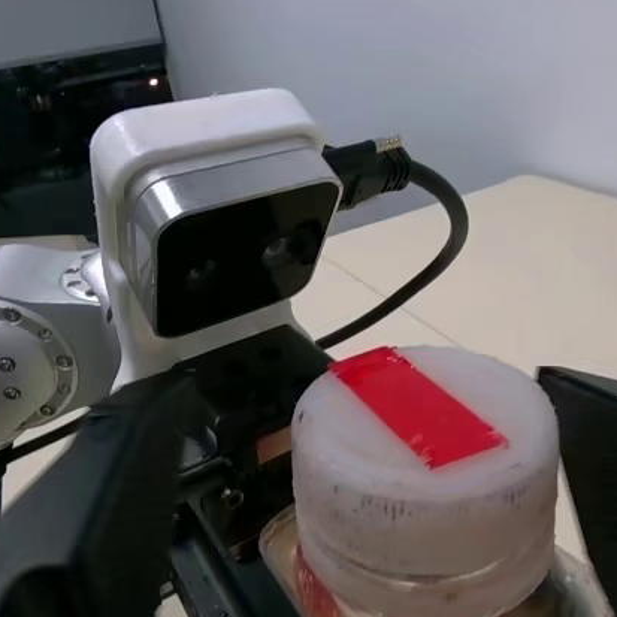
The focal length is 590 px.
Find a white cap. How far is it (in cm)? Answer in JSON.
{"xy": [416, 462], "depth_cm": 7.8}
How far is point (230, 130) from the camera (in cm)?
11.7
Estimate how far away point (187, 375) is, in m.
0.09
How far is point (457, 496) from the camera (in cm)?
7.4
